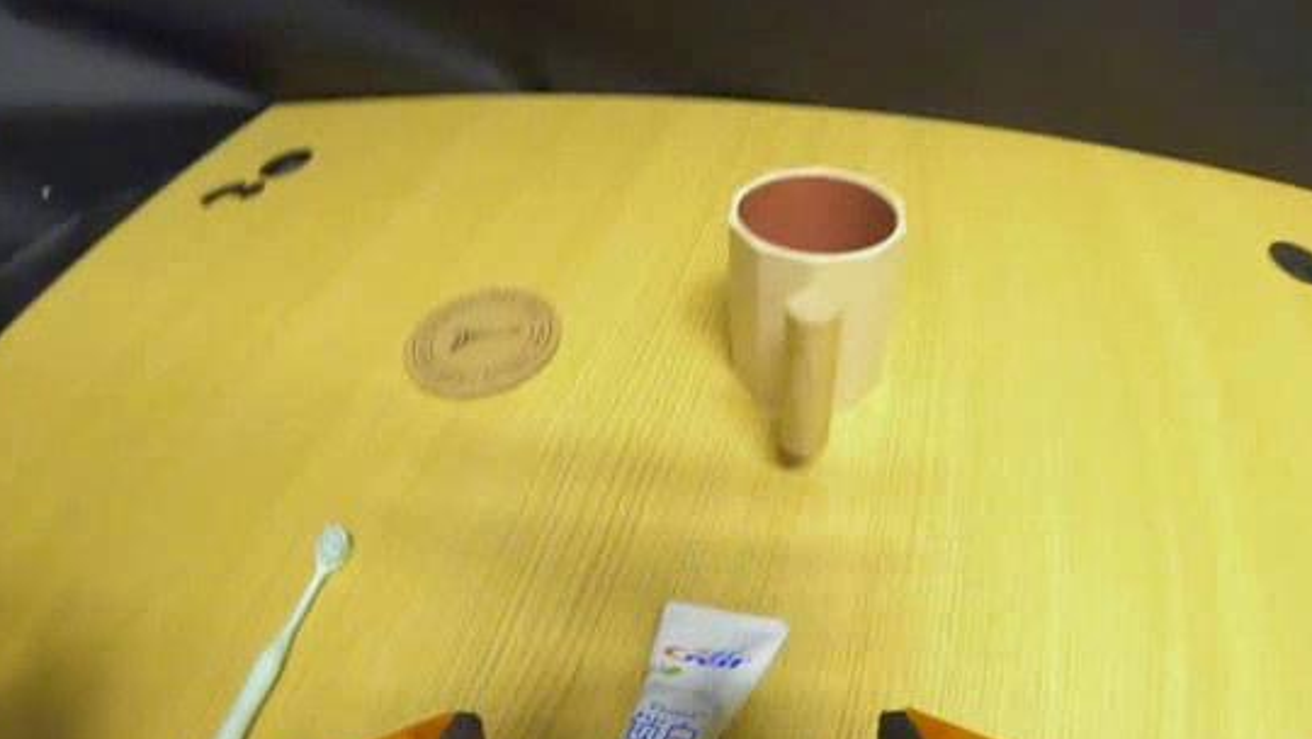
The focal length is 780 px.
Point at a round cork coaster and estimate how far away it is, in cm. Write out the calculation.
Location: (484, 339)
Opposite edges: (408, 375), (553, 311)
Apparent size = sqrt((553 - 408)^2 + (375 - 311)^2) = 158 px
Actual size: about 9.3 cm
Distance from the camera = focal length * actual size / apparent size = 780 * 9.3 / 158 = 45.9 cm
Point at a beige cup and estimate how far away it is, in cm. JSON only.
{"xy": [820, 222], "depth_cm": 37.3}
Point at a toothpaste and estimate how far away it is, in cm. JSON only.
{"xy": [710, 647], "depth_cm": 26.4}
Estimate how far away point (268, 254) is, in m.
0.537
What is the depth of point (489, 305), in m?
0.460
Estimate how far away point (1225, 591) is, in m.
0.272
